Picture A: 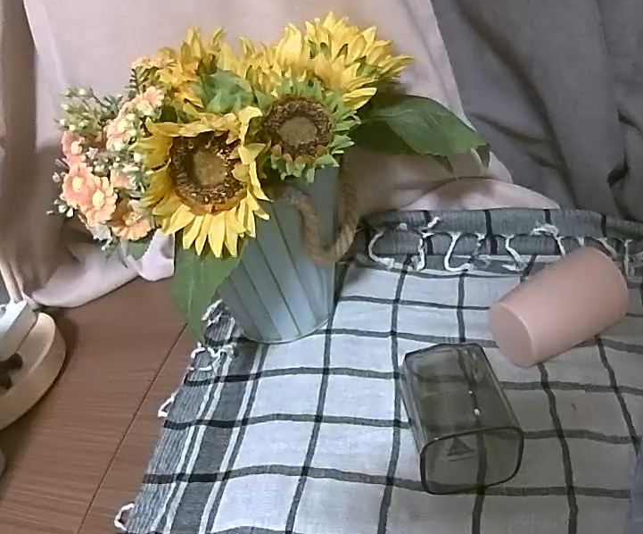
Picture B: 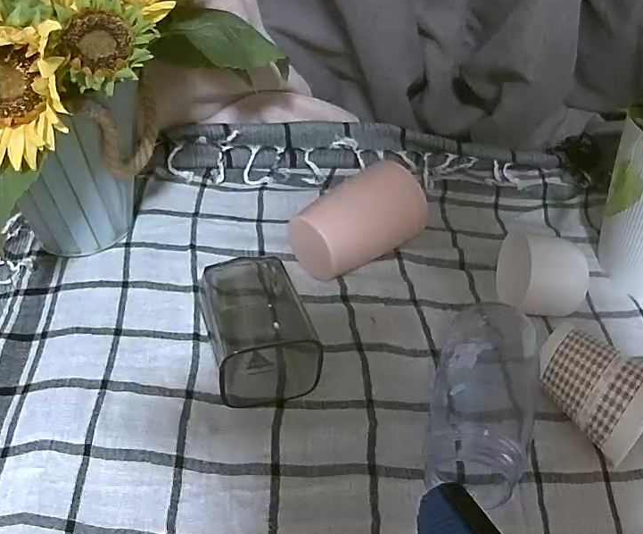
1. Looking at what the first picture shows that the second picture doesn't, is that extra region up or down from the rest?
up
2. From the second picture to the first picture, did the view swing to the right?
no
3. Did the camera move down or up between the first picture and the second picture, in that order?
down
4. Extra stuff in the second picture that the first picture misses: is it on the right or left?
right
